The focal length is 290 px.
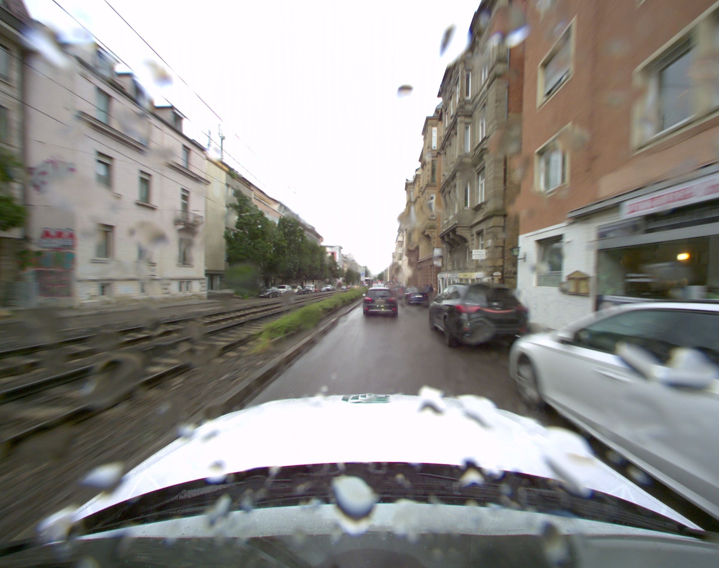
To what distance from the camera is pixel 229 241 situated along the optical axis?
3491 cm

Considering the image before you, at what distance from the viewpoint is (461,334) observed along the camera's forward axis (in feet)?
22.3

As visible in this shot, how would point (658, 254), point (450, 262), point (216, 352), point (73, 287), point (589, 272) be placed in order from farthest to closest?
point (450, 262) > point (73, 287) > point (658, 254) > point (589, 272) > point (216, 352)

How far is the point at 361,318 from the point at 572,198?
8761 mm

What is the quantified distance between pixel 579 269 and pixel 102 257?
2425cm

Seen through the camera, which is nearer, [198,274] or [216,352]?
[216,352]

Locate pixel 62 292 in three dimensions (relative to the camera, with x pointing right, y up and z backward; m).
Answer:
(-16.84, -0.50, -16.83)

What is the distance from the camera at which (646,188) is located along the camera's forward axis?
602cm

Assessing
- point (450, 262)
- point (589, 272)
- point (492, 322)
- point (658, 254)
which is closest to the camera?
point (492, 322)

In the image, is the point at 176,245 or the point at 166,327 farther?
the point at 176,245

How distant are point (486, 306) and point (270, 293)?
33.6m

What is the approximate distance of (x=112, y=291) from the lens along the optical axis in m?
19.0

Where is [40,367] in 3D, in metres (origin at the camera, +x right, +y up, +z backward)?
(-5.59, -1.44, -5.21)

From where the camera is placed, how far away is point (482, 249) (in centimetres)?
1573

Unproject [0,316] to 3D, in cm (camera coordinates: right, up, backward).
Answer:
(-1457, -133, -1208)

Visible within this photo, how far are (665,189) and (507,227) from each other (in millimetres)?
9629

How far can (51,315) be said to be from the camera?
13.9m

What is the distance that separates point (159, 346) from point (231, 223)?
37.1 m

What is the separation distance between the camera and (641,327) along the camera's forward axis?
7.65 feet

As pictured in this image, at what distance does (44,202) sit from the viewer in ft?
55.3

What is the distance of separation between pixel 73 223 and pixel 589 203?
2403 centimetres

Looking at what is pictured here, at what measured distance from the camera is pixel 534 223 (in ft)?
36.2

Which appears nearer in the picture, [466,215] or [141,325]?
[141,325]
